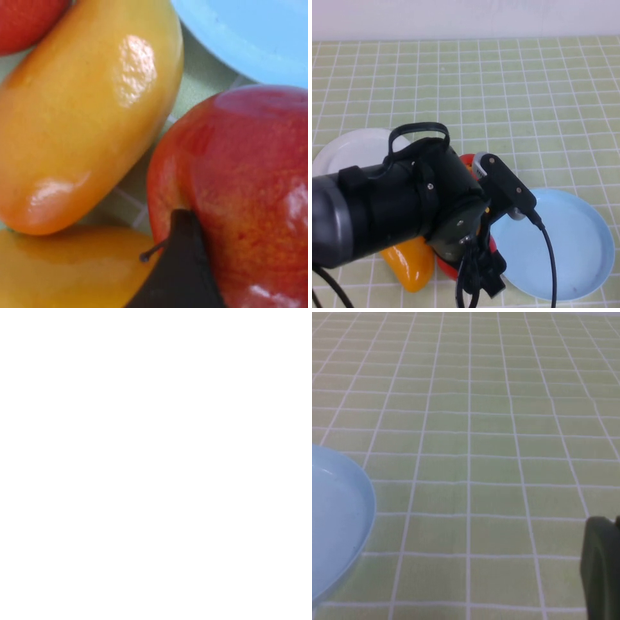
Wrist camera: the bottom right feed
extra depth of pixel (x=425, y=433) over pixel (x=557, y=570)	14.7 cm
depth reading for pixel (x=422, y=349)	65.4 cm
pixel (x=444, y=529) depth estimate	33.8 cm
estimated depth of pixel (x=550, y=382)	57.1 cm
